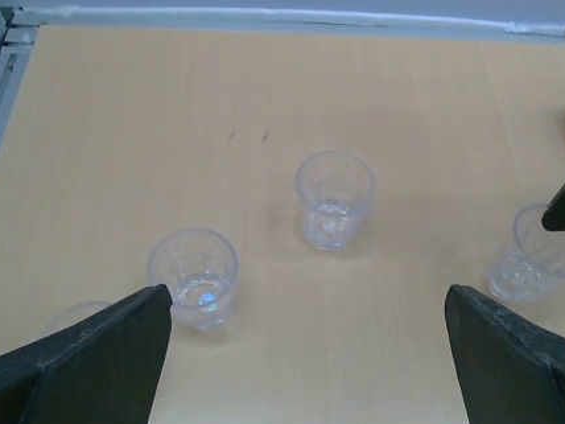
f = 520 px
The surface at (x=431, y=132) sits 532 millimeters from the camera.
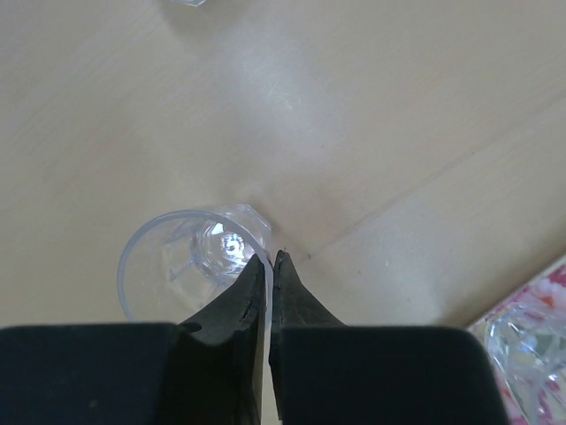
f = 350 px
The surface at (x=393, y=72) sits 206 millimeters from the camera.
